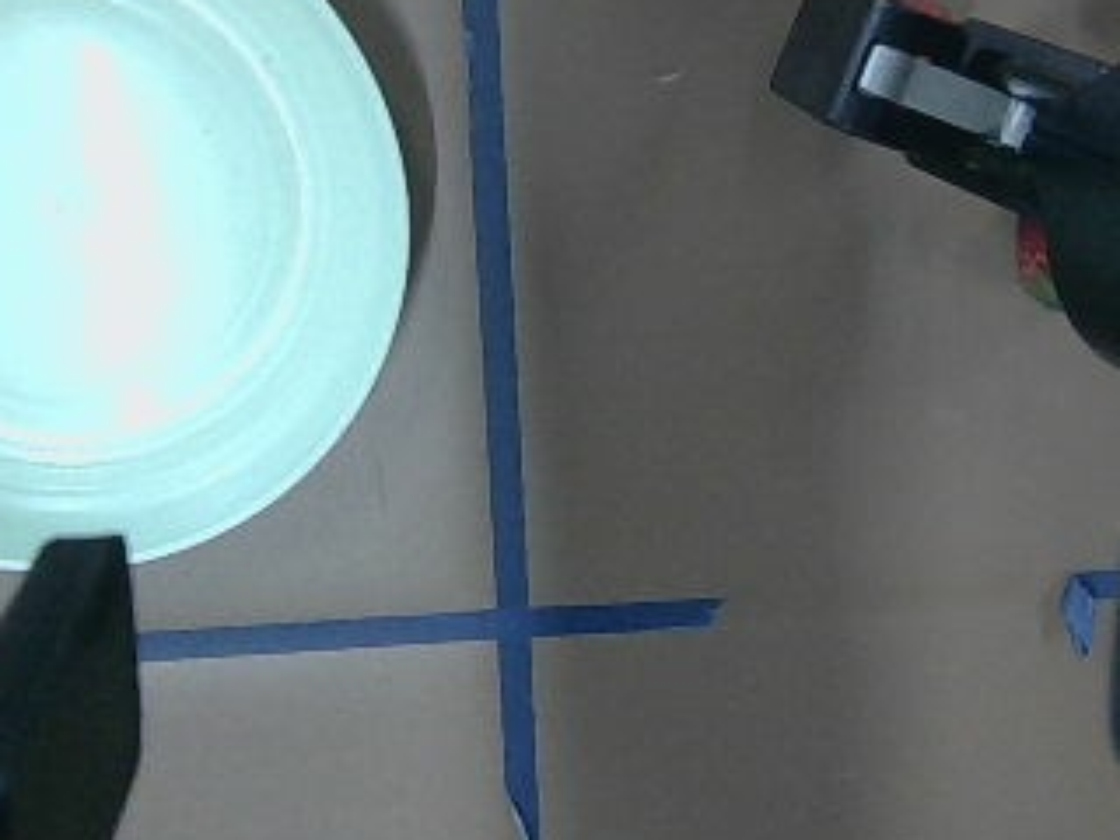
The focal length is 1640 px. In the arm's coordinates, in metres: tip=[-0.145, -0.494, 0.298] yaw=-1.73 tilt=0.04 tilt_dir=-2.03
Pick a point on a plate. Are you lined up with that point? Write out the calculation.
Plate: pixel (29, 176)
Where the gripper would land: (529, 86)
Offset right in the picture ≈ -0.137 m
Offset up in the picture ≈ -0.021 m
Picture right, in the arm's axes = (cos(yaw), sin(yaw)) = (cos(-1.73), sin(-1.73)) = (-0.159, -0.987)
Picture up, in the arm's axes = (-sin(yaw), cos(yaw)) = (0.987, -0.159)
Move = offset right × picture right + offset up × picture up = -0.137 × (-0.159, -0.987) + (-0.021) × (0.987, -0.159) = (0.001, 0.139) m
Goal = tip + move = (-0.145, -0.494) + (0.001, 0.139) = (-0.144, -0.355) m
Distance to move = √(0.001² + 0.139²) = 0.139 m
Lined up (within 0.02 m)? 0.139 ≥ 0.02, so no
